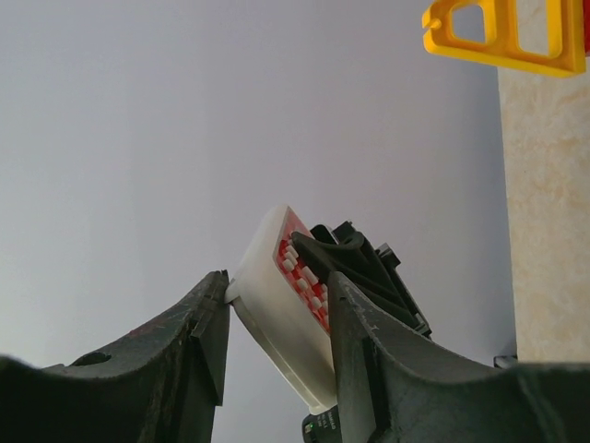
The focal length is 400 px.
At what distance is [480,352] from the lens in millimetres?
672

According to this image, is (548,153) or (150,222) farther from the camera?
(150,222)

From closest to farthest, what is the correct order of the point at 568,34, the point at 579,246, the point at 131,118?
the point at 568,34
the point at 579,246
the point at 131,118

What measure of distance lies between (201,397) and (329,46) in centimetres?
66.2

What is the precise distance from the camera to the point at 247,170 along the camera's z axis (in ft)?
2.15

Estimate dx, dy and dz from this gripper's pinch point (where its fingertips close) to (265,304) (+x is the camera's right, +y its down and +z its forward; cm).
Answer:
(-0.3, 0.5, -2.2)

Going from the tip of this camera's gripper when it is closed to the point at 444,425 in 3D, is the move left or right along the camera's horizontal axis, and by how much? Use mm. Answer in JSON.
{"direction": "right", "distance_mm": 23}

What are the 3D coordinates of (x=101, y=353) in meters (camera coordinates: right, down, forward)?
(-0.037, 0.025, 0.074)

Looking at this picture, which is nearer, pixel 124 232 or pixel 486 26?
pixel 486 26

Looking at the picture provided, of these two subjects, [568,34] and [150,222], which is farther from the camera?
[150,222]

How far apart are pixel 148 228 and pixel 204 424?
603 millimetres

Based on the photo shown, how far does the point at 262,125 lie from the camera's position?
2.147 ft

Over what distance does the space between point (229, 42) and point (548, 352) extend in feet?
2.17

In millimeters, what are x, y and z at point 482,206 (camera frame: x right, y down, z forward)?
(312, -25, 665)

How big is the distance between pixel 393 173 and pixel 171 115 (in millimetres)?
375

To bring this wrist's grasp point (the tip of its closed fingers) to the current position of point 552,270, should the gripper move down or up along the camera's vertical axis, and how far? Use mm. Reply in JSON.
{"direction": "down", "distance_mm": 43}

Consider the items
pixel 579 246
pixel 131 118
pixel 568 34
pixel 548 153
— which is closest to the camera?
pixel 568 34

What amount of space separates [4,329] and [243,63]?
0.59m

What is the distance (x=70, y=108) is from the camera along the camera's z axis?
645mm

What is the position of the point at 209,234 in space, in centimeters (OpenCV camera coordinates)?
(-14.0, 2.2, 65.3)

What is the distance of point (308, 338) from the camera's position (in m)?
0.13

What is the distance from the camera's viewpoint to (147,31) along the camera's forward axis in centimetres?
64.7

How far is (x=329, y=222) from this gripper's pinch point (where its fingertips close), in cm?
51.4

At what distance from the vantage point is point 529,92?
0.54m

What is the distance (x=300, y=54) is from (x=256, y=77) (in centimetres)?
8.0

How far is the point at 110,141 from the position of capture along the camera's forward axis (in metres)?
0.65

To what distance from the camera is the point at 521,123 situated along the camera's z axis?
0.56 m
